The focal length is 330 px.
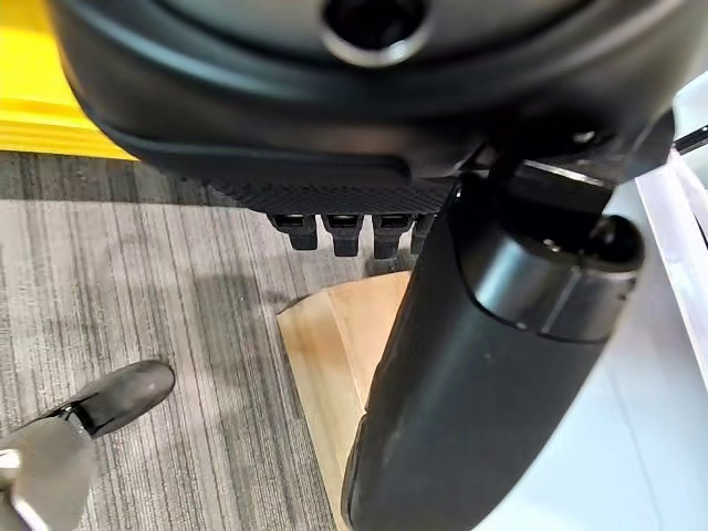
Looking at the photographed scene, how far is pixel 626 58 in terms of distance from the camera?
0.04 m

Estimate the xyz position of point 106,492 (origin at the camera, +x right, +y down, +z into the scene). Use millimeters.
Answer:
(-347, 280, 439)

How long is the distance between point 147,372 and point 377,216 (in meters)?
0.49

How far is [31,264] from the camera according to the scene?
454 mm

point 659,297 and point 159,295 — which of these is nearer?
point 659,297

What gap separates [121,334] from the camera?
484 mm

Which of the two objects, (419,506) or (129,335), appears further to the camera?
(129,335)

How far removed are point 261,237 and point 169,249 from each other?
5.75 inches

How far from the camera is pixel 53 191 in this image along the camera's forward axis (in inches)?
19.04

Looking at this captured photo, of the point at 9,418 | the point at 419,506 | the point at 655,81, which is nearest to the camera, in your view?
the point at 655,81

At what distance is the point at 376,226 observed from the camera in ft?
0.48

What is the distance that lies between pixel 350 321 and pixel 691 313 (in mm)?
326

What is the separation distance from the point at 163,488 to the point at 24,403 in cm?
20.7

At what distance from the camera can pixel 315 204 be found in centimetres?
8.7

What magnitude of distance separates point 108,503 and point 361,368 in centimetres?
37.7

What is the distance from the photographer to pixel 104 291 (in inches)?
19.12

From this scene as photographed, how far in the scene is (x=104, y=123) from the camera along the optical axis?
5.4cm

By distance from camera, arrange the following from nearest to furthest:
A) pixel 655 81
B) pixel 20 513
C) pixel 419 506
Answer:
pixel 655 81
pixel 419 506
pixel 20 513

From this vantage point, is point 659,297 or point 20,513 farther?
point 659,297

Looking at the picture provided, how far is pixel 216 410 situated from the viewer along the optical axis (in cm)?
51.5

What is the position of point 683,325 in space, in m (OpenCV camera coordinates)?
(0.191, 0.028, 0.204)

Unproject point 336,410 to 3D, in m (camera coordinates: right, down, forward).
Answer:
(-0.048, 0.187, 0.479)

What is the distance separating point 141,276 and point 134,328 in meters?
0.08
